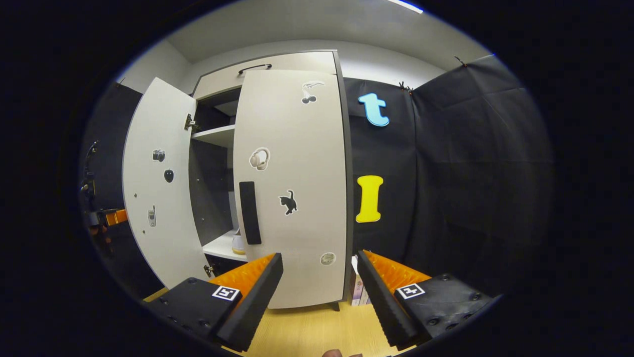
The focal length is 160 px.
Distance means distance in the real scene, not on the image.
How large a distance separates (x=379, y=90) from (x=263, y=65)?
0.915 meters

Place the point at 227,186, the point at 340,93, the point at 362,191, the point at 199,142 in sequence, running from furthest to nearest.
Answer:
the point at 362,191 > the point at 227,186 > the point at 199,142 > the point at 340,93

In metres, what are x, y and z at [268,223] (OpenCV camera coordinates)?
(-0.116, 0.122, 0.355)

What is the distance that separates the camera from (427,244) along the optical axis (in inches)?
32.00

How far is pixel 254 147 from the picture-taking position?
34.2cm

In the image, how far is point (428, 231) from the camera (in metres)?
0.824

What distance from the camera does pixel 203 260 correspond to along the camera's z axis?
383mm

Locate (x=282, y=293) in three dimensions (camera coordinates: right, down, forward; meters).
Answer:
(-0.107, 0.405, 0.367)

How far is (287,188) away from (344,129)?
0.214 m

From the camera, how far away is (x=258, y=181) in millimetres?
349

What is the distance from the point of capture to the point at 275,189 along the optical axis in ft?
1.178

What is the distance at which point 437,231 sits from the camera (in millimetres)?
753

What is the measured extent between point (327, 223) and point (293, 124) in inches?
11.25

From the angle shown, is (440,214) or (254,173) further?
(440,214)

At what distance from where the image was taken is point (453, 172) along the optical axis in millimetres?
664

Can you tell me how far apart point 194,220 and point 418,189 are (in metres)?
1.241

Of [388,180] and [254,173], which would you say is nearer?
[254,173]

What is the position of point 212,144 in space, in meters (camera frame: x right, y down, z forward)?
(-0.429, -0.160, 0.544)

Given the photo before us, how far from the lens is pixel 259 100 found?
0.339 m

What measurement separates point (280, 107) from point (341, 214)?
0.333 m

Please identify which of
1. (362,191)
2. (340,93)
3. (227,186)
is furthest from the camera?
(362,191)

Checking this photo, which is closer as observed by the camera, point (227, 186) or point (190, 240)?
point (190, 240)

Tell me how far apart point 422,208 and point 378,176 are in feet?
1.369
